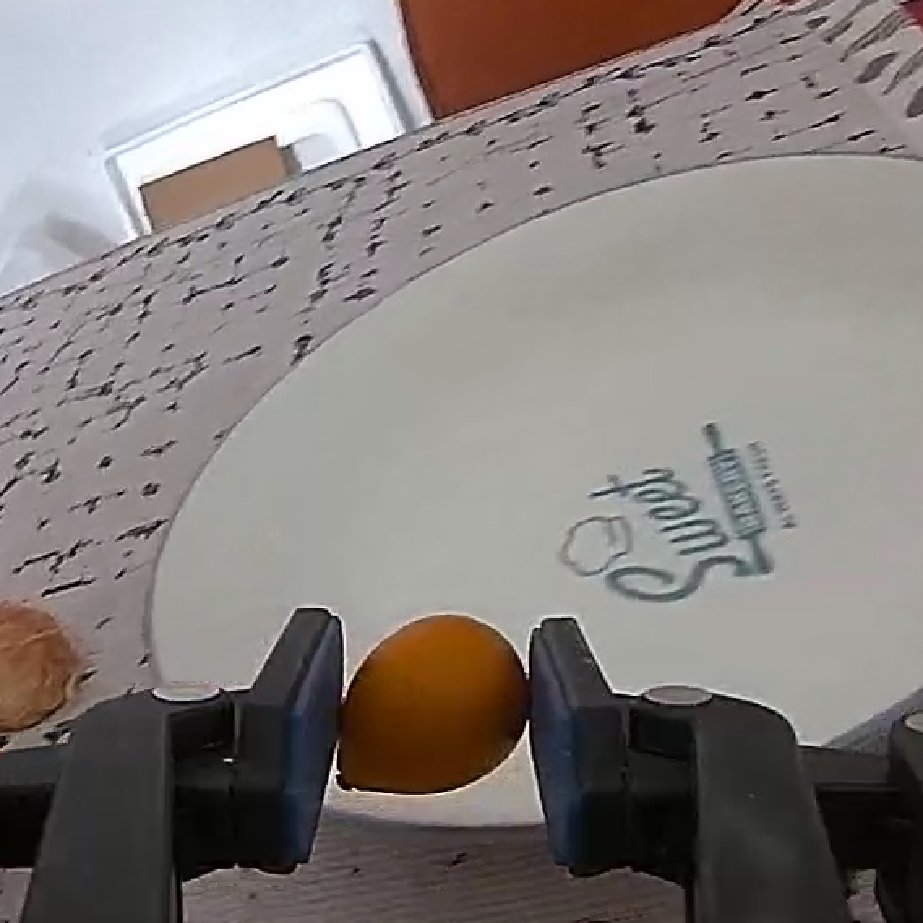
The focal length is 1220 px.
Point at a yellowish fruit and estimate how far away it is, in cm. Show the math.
Pixel: (437, 703)
Edge pixels: (428, 791), (438, 616)
Span in pixels = √((438 − 428)² + (791 − 616)²) = 175 px
Physical span ≈ 1.8 cm
Distance = focal length × physical span / span in pixels = 1220 × 1.8 / 175 = 12.5 cm
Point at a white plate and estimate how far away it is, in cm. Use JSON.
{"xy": [797, 425], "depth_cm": 25.9}
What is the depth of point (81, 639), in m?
0.312
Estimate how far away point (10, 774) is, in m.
0.085
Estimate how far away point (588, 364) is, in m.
0.304
